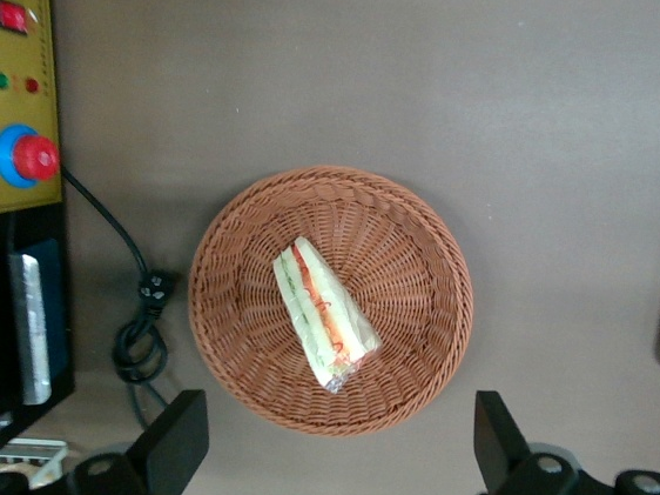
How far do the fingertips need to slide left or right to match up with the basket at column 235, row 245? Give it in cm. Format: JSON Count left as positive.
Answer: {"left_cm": 13.8}
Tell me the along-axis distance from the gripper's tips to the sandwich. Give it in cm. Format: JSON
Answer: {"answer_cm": 25.8}
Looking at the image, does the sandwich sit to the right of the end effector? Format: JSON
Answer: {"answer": false}
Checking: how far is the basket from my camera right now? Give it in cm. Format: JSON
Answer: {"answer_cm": 48.2}
